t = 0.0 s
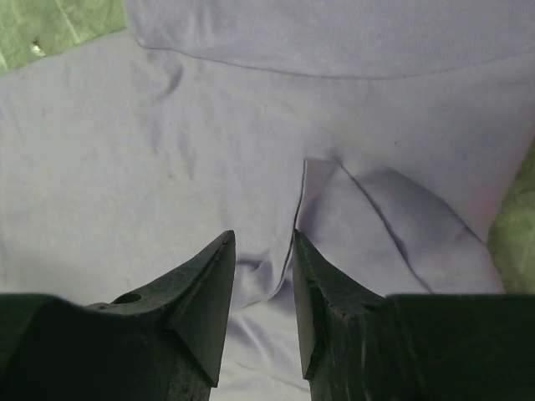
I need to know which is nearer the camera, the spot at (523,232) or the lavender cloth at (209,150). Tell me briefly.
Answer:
That's the spot at (523,232).
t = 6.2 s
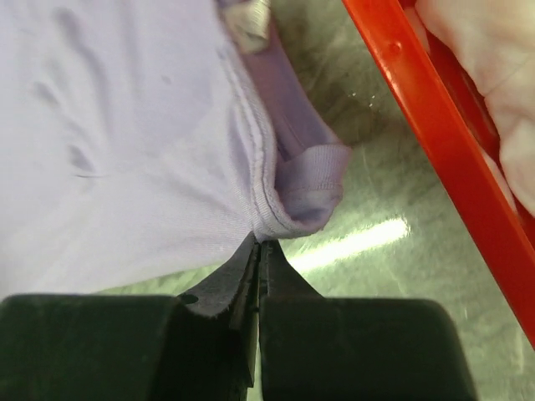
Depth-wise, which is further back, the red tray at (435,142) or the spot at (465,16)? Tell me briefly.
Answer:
It's the spot at (465,16).
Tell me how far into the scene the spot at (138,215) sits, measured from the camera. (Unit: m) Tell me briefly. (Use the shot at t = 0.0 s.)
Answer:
That's 0.268 m.
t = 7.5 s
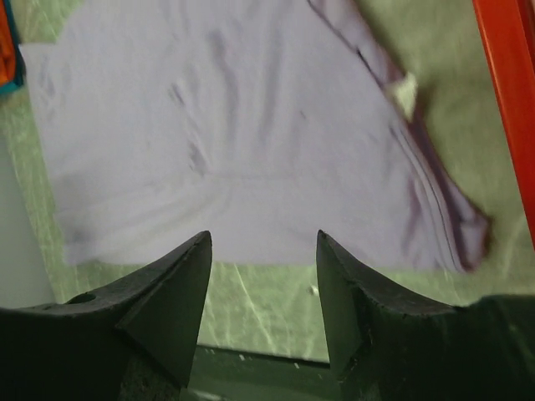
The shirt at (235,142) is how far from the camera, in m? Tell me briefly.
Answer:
0.323 m or so.
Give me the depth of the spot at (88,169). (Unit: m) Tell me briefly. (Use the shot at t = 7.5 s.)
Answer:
That's 0.503 m.
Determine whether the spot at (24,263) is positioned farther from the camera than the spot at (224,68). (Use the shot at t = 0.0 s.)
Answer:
yes
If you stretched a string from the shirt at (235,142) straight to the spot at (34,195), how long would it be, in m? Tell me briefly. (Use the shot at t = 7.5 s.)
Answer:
approx 0.555 m
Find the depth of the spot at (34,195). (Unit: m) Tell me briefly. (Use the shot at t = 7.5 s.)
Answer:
Depth: 0.654 m.
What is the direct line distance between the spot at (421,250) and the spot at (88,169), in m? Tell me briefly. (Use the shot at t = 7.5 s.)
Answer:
Around 0.482 m.
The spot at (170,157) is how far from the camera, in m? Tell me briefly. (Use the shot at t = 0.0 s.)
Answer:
The depth is 0.232 m.
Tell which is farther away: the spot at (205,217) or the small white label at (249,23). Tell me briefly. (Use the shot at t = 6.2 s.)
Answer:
Farther: the spot at (205,217)
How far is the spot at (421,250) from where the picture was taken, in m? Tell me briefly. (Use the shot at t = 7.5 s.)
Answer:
Roughly 0.242 m from the viewpoint.
